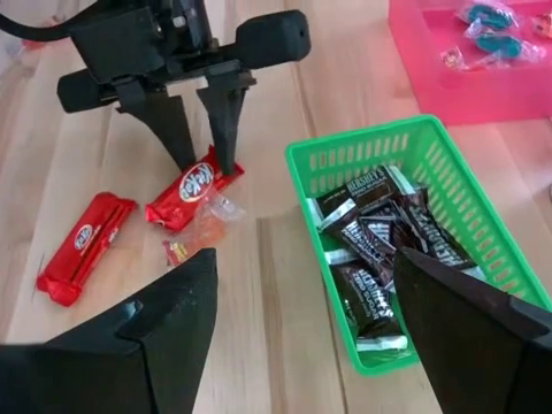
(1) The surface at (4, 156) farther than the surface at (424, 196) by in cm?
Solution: 6.8 centimetres
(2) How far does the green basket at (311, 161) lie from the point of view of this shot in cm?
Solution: 26.7 centimetres
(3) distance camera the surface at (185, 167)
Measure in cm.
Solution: 31.0 centimetres
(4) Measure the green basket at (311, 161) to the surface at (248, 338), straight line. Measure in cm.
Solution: 12.8 centimetres
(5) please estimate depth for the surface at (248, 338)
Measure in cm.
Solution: 24.9 centimetres
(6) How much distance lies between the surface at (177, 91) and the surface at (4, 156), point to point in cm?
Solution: 16.7 centimetres
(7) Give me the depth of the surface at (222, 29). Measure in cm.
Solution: 41.6 centimetres
